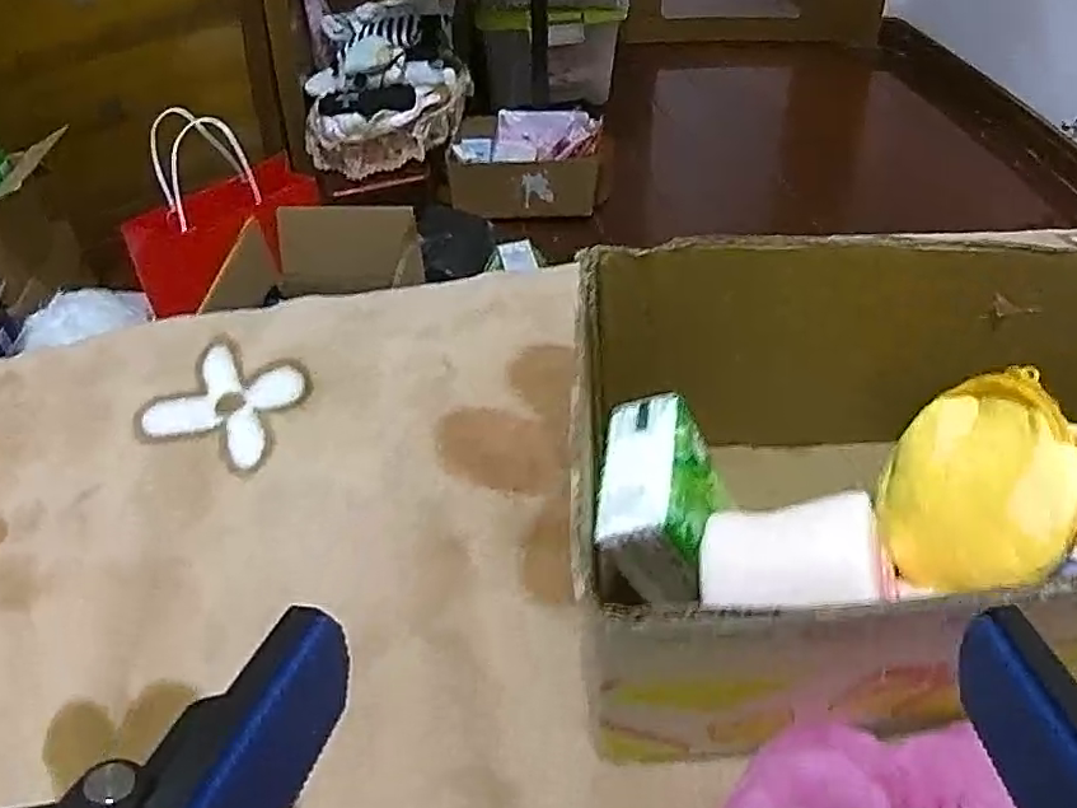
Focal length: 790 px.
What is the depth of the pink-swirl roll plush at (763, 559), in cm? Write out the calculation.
Physical size ≈ 5.2 cm
Opposite edges: (698, 568), (879, 545)
Size in pixels = sqrt((879 - 698)^2 + (568 - 545)^2) = 182 px
Depth = focal length * physical size / size in pixels = 790 * 5.2 / 182 = 22.6 cm
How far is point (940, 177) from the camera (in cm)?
155.5
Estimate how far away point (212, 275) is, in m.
0.747
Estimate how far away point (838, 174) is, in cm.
151.8
